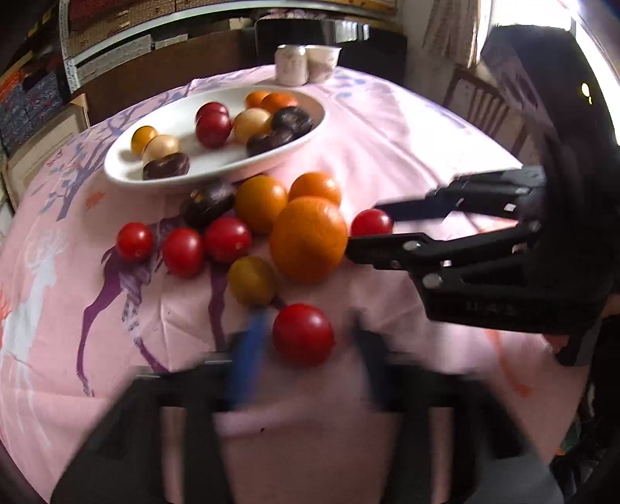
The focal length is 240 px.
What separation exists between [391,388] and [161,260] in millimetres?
161

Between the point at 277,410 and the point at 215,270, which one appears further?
the point at 215,270

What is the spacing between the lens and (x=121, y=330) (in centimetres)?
11.5

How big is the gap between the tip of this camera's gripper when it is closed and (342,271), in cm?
3.7

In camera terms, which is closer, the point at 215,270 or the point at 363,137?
the point at 215,270

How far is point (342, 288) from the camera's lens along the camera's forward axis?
14.0 cm

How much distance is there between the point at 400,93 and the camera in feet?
1.221

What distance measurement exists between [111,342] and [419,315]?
196 millimetres

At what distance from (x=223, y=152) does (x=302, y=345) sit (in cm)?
20.1

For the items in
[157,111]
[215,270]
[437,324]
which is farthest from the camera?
[157,111]

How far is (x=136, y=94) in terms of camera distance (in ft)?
2.267

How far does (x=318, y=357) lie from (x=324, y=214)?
6.8cm

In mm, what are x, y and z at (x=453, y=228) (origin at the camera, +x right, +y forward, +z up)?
(122, 171, 22)

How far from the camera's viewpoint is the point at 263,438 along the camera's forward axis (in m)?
0.088

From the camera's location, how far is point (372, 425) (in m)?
0.092

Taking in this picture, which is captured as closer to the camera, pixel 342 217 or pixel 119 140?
pixel 342 217

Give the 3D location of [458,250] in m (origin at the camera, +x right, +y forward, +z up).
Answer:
(0.062, 0.084, 0.002)

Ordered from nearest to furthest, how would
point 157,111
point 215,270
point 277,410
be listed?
point 277,410, point 215,270, point 157,111

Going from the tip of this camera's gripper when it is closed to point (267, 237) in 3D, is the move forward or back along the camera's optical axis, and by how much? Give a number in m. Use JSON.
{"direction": "forward", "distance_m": 0.030}

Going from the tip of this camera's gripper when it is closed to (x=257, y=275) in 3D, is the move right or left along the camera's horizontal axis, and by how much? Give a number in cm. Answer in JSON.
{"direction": "left", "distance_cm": 2.5}

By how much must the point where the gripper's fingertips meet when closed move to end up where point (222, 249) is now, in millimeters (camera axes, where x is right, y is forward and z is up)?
(-49, 3, 38)

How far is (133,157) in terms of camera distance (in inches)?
8.19

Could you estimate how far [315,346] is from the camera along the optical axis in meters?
0.098

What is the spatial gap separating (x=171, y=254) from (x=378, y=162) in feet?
0.673

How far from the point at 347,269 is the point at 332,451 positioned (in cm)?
10.6

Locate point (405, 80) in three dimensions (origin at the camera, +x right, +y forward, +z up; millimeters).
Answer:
(674, 1194, 1189)

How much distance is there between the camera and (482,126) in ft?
2.004
